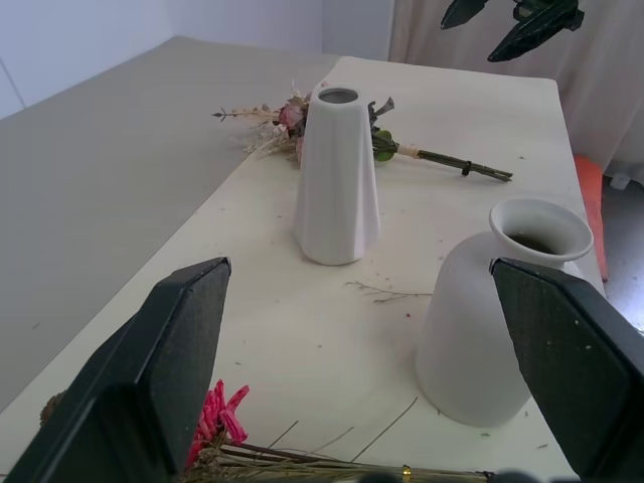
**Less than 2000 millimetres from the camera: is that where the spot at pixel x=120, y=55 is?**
yep

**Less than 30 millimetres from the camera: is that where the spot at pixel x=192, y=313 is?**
nope

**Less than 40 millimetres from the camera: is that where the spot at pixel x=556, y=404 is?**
nope

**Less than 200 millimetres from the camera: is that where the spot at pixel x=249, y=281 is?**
nope

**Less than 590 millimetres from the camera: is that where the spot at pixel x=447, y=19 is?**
yep

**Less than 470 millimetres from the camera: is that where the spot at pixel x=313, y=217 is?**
yep

